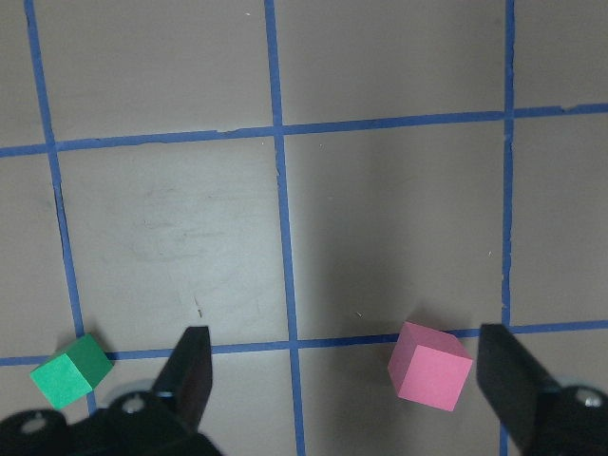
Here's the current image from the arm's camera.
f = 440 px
how far pixel <264, 185> from pixel <521, 171>
Report lengths in millimetres. No need to be exact. Answer in JSON. Answer: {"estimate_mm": 271}
What is the distance between the camera and pixel <521, 171>? Report lengths in millimetres. No need to be exact. Answer in JSON. Answer: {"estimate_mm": 467}
how far away is pixel <264, 185> from the camera in this shot
Report lengths in millimetres. No need to be exact. Answer in JSON. Answer: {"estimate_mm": 470}
